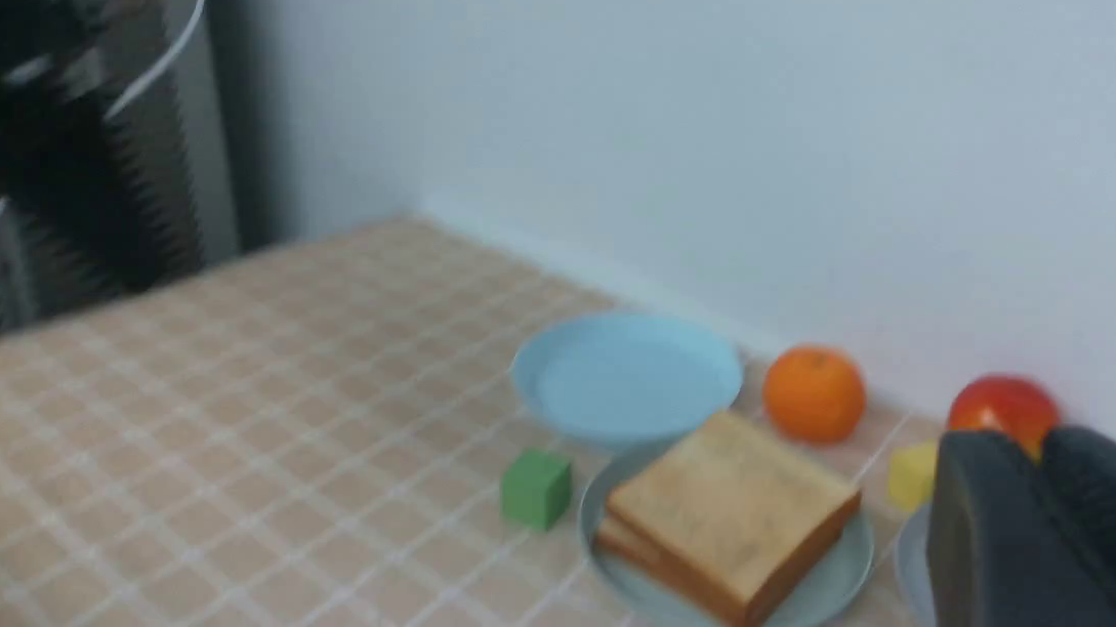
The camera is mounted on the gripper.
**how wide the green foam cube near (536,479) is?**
Close to 5 centimetres.

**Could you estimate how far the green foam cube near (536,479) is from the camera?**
61 centimetres or so.

